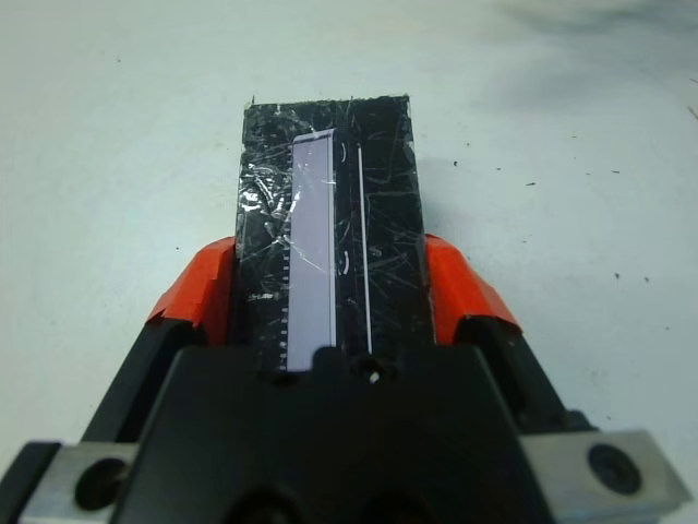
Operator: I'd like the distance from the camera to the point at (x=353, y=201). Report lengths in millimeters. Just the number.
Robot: 106
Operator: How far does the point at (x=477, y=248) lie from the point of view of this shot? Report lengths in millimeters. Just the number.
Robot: 108
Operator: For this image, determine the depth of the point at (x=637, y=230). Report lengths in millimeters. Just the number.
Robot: 105
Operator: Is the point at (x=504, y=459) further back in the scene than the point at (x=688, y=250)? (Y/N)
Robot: N
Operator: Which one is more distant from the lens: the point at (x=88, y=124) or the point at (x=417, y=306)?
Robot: point at (x=88, y=124)
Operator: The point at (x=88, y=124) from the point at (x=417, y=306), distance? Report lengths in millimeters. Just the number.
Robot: 187
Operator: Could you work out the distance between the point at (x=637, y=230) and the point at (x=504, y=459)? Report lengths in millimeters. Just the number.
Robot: 105
